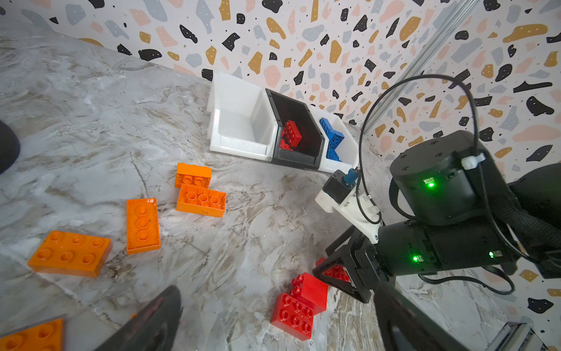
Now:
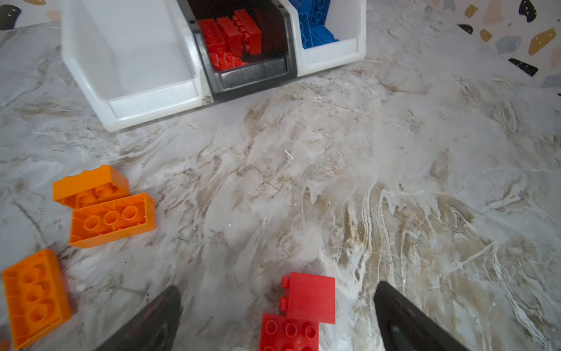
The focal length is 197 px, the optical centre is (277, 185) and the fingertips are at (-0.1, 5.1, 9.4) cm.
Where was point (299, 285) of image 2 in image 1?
[308, 281]
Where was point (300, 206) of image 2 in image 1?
[307, 243]
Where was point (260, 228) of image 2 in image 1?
[282, 245]
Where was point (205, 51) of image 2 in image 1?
[279, 135]
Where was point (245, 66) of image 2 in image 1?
[292, 151]
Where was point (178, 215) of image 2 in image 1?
[234, 216]
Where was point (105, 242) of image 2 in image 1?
[189, 211]
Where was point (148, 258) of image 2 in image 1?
[211, 233]
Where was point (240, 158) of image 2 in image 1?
[276, 200]
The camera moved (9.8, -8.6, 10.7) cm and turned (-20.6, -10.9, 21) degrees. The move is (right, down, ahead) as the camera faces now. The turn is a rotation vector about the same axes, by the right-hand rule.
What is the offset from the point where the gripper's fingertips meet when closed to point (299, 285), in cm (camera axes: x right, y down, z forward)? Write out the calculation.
Match in image 1: (308, 281)
Lens distortion: small
Without the rotation = (308, 281) rotated by (20.6, 10.9, -21) degrees = (362, 185)
Parallax in y = 185 − 285 = -100 px
Pixels from centre = 185 − 185 = 0 px
Depth = (focal length × move down − pixels from centre × move ahead) ÷ parallax = (197 × (-8.6) − 0 × 10.7) ÷ (-100) = (-1694.2 − 0) ÷ (-100) = -1694.2 ÷ (-100) = 16.9 cm
Right of the camera ≈ 1.9 cm
Down from the camera ≈ 8.1 cm
From the fingertips = (right, down, depth) − fingertips = (1.9, 8.1, 16.9) − (-0.1, 5.1, 9.4) = (2.0, 3.0, 7.5) cm
Between the fingers? no
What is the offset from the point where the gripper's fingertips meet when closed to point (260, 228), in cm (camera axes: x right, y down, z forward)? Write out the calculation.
Match in image 1: (282, 245)
Lens distortion: small
Without the rotation = (282, 245) rotated by (20.6, 10.9, -21) degrees = (327, 162)
Parallax in x = 327 − 260 = 67 px
Pixels from centre = 327 − 277 = 50 px
Depth = (focal length × move right − pixels from centre × move ahead) ÷ parallax = (197 × 9.8 − 50 × 10.7) ÷ 67 = (1930.6 − 535) ÷ 67 = 1395.6 ÷ 67 = 20.8 cm
Right of the camera ≈ -1.8 cm
Down from the camera ≈ 4.3 cm
From the fingertips = (right, down, depth) − fingertips = (-1.8, 4.3, 20.8) − (-0.1, 5.1, 9.4) = (-1.7, -0.8, 11.4) cm
Between the fingers? no
